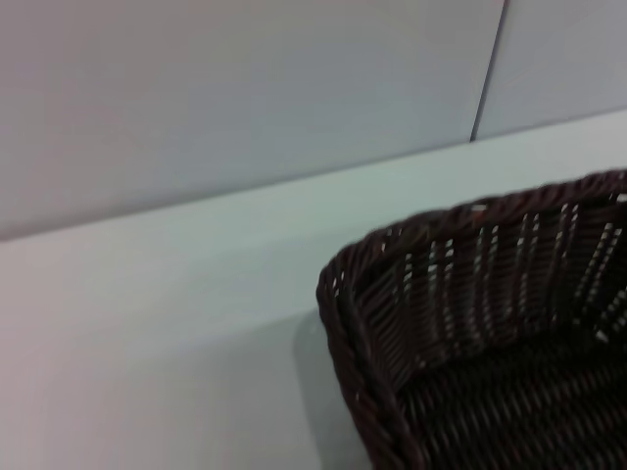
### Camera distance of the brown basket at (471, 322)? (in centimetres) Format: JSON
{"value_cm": 37.6}

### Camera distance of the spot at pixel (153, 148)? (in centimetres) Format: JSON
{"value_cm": 44.3}

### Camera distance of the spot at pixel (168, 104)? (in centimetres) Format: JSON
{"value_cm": 42.0}

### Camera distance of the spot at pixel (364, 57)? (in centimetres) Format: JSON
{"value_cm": 44.1}

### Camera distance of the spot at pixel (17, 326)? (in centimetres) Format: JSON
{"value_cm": 40.4}

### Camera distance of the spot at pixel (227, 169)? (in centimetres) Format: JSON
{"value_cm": 47.9}

